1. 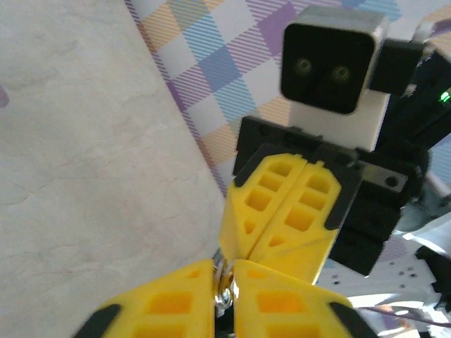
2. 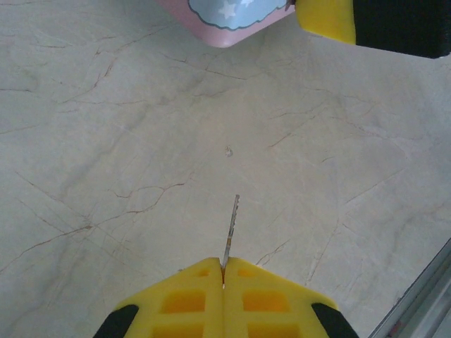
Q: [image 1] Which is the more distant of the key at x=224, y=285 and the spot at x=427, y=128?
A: the spot at x=427, y=128
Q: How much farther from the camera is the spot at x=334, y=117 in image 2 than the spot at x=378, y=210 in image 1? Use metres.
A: 0.083 m
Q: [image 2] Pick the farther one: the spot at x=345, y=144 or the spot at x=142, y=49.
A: the spot at x=345, y=144
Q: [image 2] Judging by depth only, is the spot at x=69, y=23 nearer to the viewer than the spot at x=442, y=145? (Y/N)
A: Y
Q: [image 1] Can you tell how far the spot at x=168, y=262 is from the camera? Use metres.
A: around 0.443 m
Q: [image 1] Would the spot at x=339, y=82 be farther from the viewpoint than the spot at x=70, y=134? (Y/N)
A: N
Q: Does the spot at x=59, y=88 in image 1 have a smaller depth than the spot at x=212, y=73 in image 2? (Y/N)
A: N
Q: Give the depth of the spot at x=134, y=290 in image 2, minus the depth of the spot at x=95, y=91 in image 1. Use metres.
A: -0.322 m
